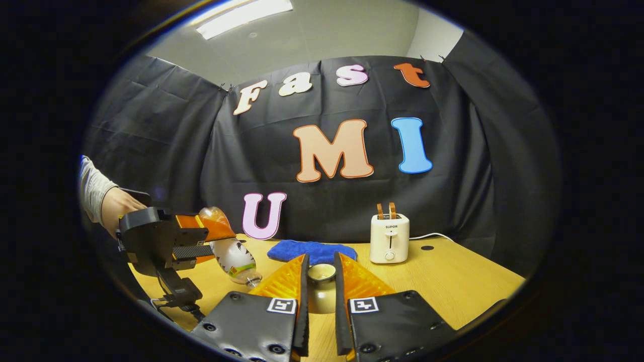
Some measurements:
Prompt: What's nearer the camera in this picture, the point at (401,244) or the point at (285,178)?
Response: point at (401,244)

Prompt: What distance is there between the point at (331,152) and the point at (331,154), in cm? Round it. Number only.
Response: 1

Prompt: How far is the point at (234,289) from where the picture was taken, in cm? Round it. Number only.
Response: 27

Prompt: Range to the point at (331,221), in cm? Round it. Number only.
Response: 75

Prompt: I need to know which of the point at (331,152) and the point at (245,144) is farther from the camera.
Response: point at (245,144)

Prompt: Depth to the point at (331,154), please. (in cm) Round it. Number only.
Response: 75

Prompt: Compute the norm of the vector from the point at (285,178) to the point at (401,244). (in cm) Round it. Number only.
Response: 64

